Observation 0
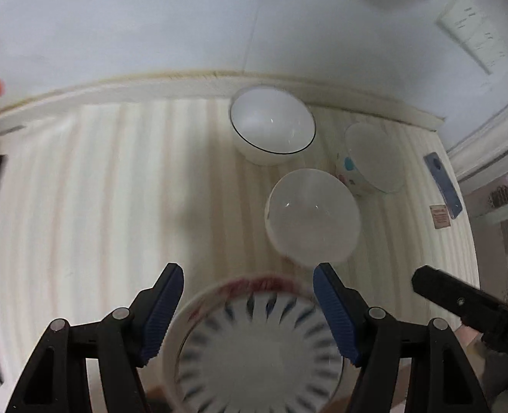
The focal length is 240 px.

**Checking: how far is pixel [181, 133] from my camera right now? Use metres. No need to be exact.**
0.31 m

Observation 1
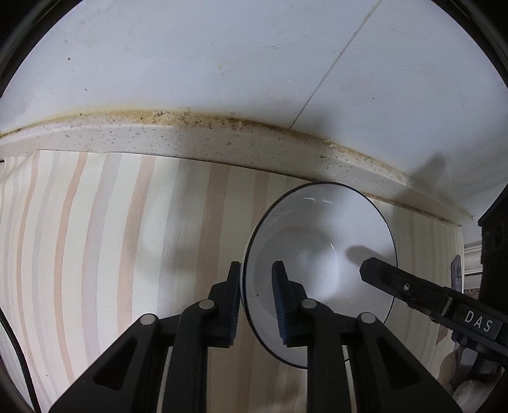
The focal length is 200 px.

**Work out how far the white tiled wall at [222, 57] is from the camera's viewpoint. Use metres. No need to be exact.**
0.09 m

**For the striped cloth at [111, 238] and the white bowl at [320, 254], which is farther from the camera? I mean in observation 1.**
the white bowl

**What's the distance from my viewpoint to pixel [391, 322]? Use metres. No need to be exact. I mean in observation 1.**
0.17 m

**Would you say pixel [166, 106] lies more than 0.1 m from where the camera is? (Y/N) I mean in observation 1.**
Y

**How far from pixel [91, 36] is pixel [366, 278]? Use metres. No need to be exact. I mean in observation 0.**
0.50 m

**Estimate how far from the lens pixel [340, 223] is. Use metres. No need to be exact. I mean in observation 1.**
0.15 m

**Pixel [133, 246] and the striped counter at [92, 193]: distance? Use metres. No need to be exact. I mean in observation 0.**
0.10 m

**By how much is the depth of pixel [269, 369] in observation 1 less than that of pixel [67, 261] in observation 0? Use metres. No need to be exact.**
0.09 m

